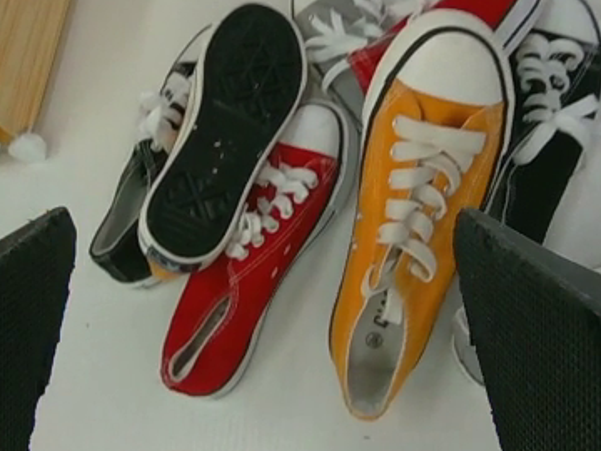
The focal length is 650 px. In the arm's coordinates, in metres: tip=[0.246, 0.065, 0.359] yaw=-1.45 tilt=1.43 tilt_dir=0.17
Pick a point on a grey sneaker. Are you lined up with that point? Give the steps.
Grey sneaker: pixel (336, 10)
Spot straight below the gripper: (421, 424)
Error right in the picture ≈ -0.026 m
Error up in the picture ≈ 0.325 m
Picture right, in the arm's axes = (cos(yaw), sin(yaw)) = (cos(-1.45), sin(-1.45)) = (0.121, -0.993)
Picture up, in the arm's axes = (-sin(yaw), cos(yaw)) = (0.993, 0.121)
Move = error right · picture right + error up · picture up = -0.026 · (0.121, -0.993) + 0.325 · (0.993, 0.121) = (0.320, 0.065) m
Target = tip + move = (0.246, 0.065) + (0.320, 0.065) = (0.566, 0.130) m
Distance to move = √(0.320² + 0.065²) = 0.327 m
Lined up (within 0.02 m)? 0.327 ≥ 0.02, so no
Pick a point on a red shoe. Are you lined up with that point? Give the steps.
Red shoe: pixel (299, 191)
Spot straight below the gripper: (421, 424)
Error right in the picture ≈ -0.065 m
Error up in the picture ≈ 0.157 m
Picture right, in the arm's axes = (cos(yaw), sin(yaw)) = (cos(-1.45), sin(-1.45)) = (0.121, -0.993)
Picture up, in the arm's axes = (-sin(yaw), cos(yaw)) = (0.993, 0.121)
Move = error right · picture right + error up · picture up = -0.065 · (0.121, -0.993) + 0.157 · (0.993, 0.121) = (0.148, 0.084) m
Target = tip + move = (0.246, 0.065) + (0.148, 0.084) = (0.394, 0.149) m
Distance to move = √(0.148² + 0.084²) = 0.170 m
Lined up (within 0.02 m)? 0.170 ≥ 0.02, so no
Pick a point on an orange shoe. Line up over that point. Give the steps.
Orange shoe: pixel (441, 94)
Spot straight below the gripper: (421, 424)
Error right in the picture ≈ 0.047 m
Error up in the picture ≈ 0.151 m
Picture right, in the arm's axes = (cos(yaw), sin(yaw)) = (cos(-1.45), sin(-1.45)) = (0.121, -0.993)
Picture up, in the arm's axes = (-sin(yaw), cos(yaw)) = (0.993, 0.121)
Move = error right · picture right + error up · picture up = 0.047 · (0.121, -0.993) + 0.151 · (0.993, 0.121) = (0.156, -0.028) m
Target = tip + move = (0.246, 0.065) + (0.156, -0.028) = (0.402, 0.037) m
Distance to move = √(0.156² + (-0.028)²) = 0.158 m
Lined up already (within 0.02 m)? 0.158 ≥ 0.02, so no
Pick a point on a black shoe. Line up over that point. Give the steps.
Black shoe: pixel (247, 91)
Spot straight below the gripper: (421, 424)
Error right in the picture ≈ -0.097 m
Error up in the picture ≈ 0.236 m
Picture right, in the arm's axes = (cos(yaw), sin(yaw)) = (cos(-1.45), sin(-1.45)) = (0.121, -0.993)
Picture up, in the arm's axes = (-sin(yaw), cos(yaw)) = (0.993, 0.121)
Move = error right · picture right + error up · picture up = -0.097 · (0.121, -0.993) + 0.236 · (0.993, 0.121) = (0.223, 0.125) m
Target = tip + move = (0.246, 0.065) + (0.223, 0.125) = (0.469, 0.190) m
Distance to move = √(0.223² + 0.125²) = 0.256 m
Lined up already (within 0.02 m)? 0.256 ≥ 0.02, so no
